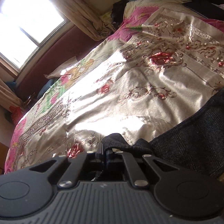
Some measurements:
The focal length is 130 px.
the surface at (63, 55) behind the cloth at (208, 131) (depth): 153.8 cm
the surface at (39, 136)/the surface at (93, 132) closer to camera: the surface at (93, 132)
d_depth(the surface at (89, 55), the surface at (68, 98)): 26.8 cm
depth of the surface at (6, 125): 185.9 cm
